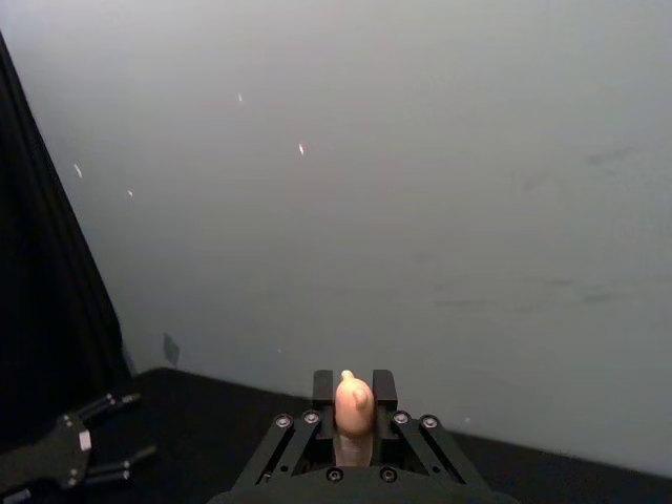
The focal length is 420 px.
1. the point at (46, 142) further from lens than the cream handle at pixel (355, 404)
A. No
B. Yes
B
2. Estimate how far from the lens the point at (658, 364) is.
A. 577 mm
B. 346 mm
B
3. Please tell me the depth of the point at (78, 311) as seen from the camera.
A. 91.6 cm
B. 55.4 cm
A
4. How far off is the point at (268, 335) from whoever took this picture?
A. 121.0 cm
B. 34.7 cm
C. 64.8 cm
C
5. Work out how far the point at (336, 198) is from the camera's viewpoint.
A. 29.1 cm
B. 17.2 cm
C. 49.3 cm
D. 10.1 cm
C
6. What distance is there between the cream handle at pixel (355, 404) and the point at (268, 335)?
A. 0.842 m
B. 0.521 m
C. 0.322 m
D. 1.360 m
B
